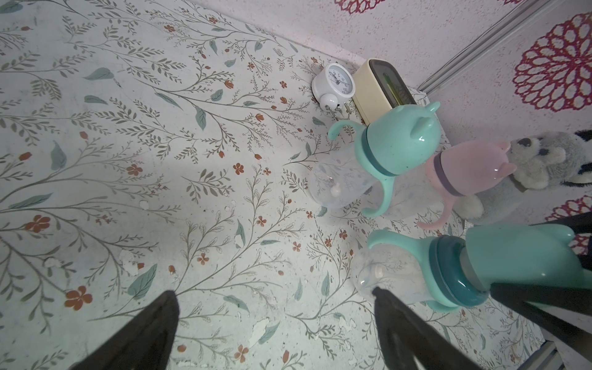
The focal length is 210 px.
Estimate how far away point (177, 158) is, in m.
0.264
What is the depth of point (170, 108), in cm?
28.5
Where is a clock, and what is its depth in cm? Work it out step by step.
Position in the image: (334, 85)
Endpoints: (318, 74), (346, 101)
Apparent size = √((346 - 318)² + (101 - 74)²) = 39 px
Actual size ≈ 7.5 cm
Distance from the camera = focal length × actual size / apparent size = 210 × 7.5 / 39 = 40.4 cm
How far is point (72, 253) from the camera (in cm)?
19.1
